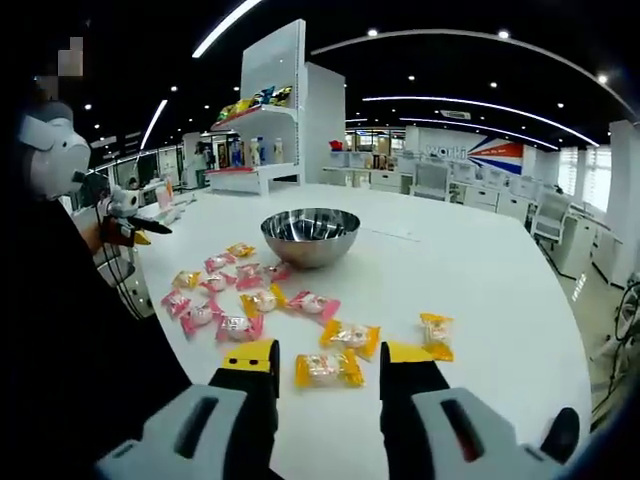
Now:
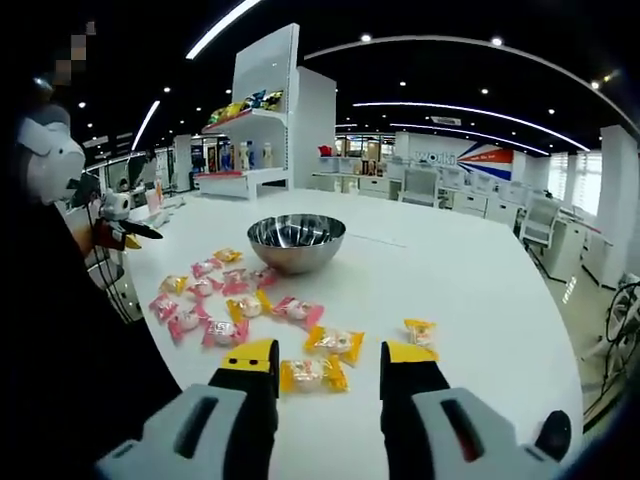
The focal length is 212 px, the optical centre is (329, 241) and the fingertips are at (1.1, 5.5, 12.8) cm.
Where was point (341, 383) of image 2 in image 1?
[357, 378]
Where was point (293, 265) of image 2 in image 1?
[308, 259]
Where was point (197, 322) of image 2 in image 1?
[210, 317]
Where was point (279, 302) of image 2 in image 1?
[294, 296]
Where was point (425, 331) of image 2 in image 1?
[440, 325]
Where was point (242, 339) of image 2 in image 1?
[257, 334]
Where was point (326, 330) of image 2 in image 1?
[342, 324]
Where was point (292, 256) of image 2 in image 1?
[307, 250]
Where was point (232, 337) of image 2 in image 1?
[246, 332]
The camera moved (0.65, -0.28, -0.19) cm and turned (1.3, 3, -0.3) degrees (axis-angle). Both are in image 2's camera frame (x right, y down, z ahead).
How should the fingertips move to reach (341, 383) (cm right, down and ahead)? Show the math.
In image 1: (357, 378)
Lens distortion: too large to triangulate
Depth ≈ 19.8 cm
Right of the camera ≈ 1.4 cm
Down from the camera ≈ 15.9 cm
Offset = (right, down, depth) - fingertips = (1.4, 15.9, 19.8) - (1.1, 5.5, 12.8) = (0.3, 10.4, 7.0) cm
Would the fingertips close on that exact spot? no
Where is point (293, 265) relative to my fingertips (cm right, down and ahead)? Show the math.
In image 1: (308, 259)
Lens distortion: small
Without the rotation = (308, 259) rotated by (-1.3, -3, 0.3) degrees = (297, 264)
Disparity in x = 297 - 293 = 4 px, too small to triangulate
Depth ≈ 36.6 cm
Right of the camera = (x - centre x) × depth / focal length = (293 - 329) × 36.6 / 212 = -6.2 cm
Down from the camera = (y - centre y) × depth / focal length = (265 - 241) × 36.6 / 212 = 4.1 cm
Offset = (right, down, depth) - fingertips = (-6.2, 4.1, 36.6) - (1.1, 5.5, 12.8) = (-7.3, -1.4, 23.8) cm
Would the fingertips close on that exact spot? no
